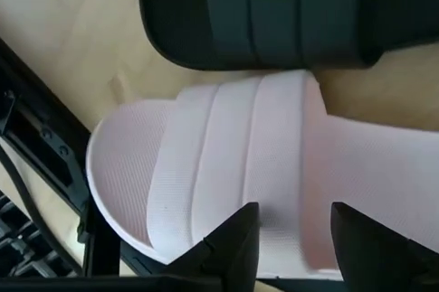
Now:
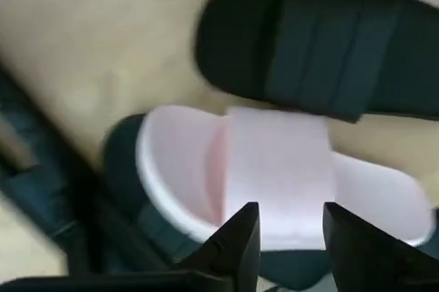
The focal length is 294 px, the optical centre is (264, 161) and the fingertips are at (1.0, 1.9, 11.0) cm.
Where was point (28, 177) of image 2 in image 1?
[72, 187]
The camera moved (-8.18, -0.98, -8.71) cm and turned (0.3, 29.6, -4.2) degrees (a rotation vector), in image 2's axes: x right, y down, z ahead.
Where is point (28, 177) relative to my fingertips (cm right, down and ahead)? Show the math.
In image 1: (72, 187)
Lens distortion: small
With the camera's turn undone = (72, 187) rotated by (-0.3, -29.6, 4.2) degrees = (-311, 176)
Shift in x = -311 - 28 = -339 px
Pixels from centre = -311 - 264 = -575 px
Depth = (focal length * move right - pixels from centre * move ahead) / shift = (294 * (-8.18) - (-575) * (-8.71)) / (-339) = (-2404.92 - 5008.25) / (-339) = -7413.17 / (-339) = 21.9 cm
Right of the camera ≈ -17.9 cm
Down from the camera ≈ 1.2 cm
Offset = (right, down, depth) - fingertips = (-17.9, 1.2, 21.9) - (1.0, 1.9, 11.0) = (-18.9, -0.7, 10.9) cm
Would the fingertips close on that exact spot? no
